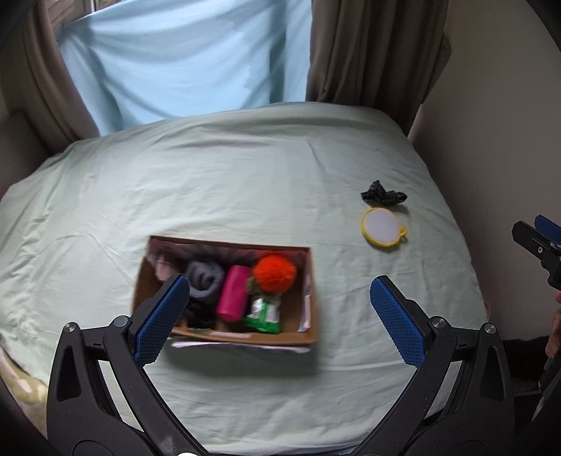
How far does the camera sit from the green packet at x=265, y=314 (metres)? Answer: About 0.347 metres.
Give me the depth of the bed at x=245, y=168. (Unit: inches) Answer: About 23.9 inches.
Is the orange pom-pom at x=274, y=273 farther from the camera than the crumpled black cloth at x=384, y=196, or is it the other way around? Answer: The crumpled black cloth.
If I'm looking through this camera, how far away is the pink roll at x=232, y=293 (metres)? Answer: About 0.349 metres.
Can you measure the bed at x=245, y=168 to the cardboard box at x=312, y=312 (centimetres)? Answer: About 44.1 centimetres.
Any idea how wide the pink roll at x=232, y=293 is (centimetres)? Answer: About 4.7 centimetres.
